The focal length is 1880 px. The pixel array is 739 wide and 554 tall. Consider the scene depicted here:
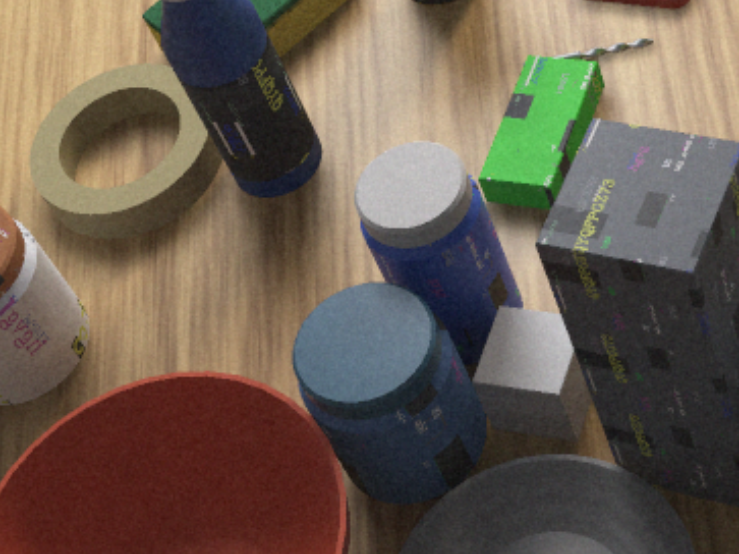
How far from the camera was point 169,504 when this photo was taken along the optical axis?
97.2 cm

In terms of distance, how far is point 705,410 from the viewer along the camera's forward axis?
32.41 inches

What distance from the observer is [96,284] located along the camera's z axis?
109.3cm

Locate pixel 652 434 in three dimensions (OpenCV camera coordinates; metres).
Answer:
(0.131, 0.073, 0.864)

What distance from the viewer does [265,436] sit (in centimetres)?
94.5

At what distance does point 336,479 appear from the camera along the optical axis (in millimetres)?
879

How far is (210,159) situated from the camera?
1108 millimetres

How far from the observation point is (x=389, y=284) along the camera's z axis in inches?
35.75

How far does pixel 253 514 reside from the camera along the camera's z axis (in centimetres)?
96.0

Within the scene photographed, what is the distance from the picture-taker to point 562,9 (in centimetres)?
111.4
